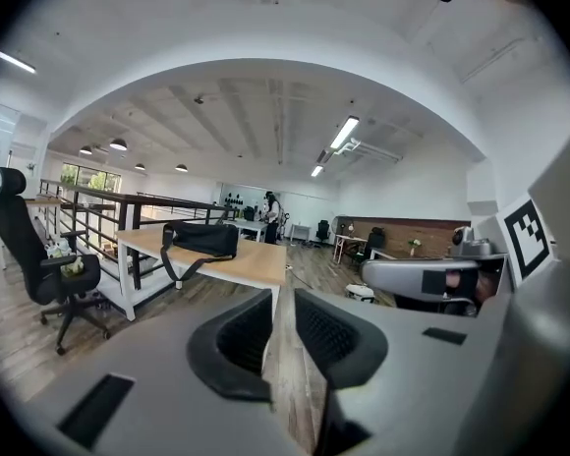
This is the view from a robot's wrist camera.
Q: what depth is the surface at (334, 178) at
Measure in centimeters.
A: 609.9
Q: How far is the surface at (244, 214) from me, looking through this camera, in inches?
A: 167.2
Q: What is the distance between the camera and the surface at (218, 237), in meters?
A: 0.824
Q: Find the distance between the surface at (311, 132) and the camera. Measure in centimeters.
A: 360.5
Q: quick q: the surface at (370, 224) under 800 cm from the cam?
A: Yes.
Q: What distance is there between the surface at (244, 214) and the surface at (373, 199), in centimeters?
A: 372.7
